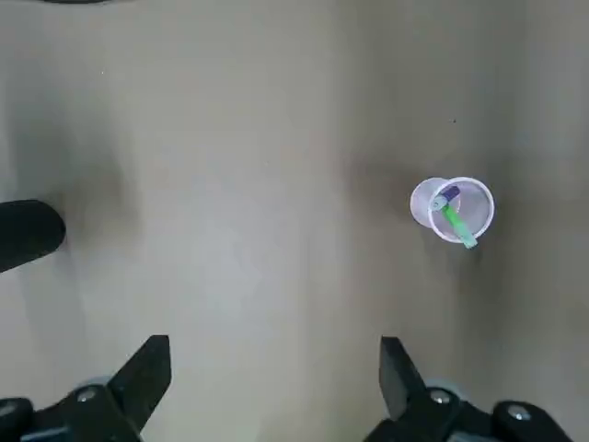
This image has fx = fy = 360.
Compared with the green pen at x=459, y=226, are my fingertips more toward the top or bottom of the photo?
The fingertips are nearer the bottom of the photo than the green pen at x=459, y=226.
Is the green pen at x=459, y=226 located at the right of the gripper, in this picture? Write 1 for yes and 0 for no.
1
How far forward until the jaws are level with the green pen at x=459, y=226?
Close to 13.4 inches.
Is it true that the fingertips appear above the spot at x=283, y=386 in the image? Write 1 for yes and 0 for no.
1.
